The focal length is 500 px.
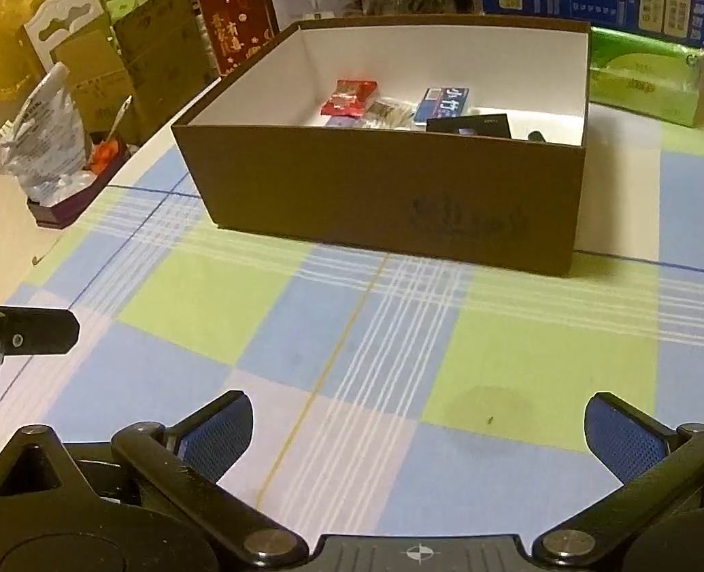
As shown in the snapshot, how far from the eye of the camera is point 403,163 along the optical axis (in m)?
0.346

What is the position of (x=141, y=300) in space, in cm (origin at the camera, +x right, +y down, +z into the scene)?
(-19.7, 1.4, 44.5)

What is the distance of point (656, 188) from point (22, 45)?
1657 millimetres

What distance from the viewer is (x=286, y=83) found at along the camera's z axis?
55.8cm

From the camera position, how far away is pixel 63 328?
19.3cm

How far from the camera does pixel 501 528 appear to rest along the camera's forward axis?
253mm

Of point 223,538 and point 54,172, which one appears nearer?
point 223,538

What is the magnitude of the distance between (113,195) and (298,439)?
0.436 meters

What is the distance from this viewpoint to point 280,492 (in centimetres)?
29.6

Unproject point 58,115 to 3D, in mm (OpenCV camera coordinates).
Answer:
(-774, -426, 1106)

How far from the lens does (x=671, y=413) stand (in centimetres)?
27.2

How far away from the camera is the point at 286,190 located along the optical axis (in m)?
0.415

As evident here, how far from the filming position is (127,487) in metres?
0.082

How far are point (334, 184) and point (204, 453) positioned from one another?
30.7cm

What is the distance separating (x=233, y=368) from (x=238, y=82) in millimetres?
291

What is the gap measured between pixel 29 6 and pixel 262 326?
151.5 centimetres

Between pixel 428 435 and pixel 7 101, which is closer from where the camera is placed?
pixel 428 435

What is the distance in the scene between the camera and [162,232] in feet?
1.680

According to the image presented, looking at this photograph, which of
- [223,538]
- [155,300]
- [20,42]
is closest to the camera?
[223,538]

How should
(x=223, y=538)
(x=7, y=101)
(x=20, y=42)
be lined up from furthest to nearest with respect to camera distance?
(x=7, y=101), (x=20, y=42), (x=223, y=538)

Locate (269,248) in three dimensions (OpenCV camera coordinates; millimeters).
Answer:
(-76, -34, 459)

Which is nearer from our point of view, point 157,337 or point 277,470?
point 277,470

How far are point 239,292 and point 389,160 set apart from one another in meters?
0.172
